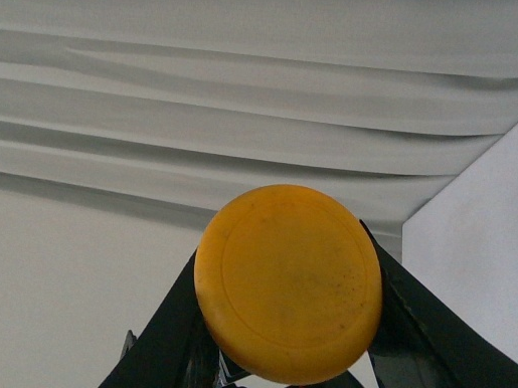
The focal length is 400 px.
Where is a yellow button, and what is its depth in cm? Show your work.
Location: (288, 271)
Endpoints: (195, 284), (380, 284)
Apparent size = 380 - 195 = 185 px
True size ≈ 3.5 cm
Distance = focal length * true size / apparent size = 400 * 3.5 / 185 = 7.6 cm
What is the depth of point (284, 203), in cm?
8.0
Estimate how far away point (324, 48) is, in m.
0.36
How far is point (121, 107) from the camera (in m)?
0.52
